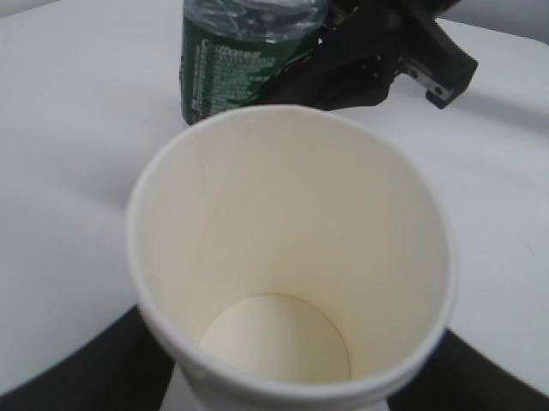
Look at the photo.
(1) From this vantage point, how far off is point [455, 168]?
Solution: roughly 311 millimeters
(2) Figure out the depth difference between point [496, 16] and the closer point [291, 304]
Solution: roughly 447 millimeters
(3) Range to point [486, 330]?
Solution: roughly 207 millimeters
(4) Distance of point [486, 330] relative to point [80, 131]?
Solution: roughly 277 millimeters
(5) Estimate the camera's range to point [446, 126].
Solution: roughly 358 millimeters
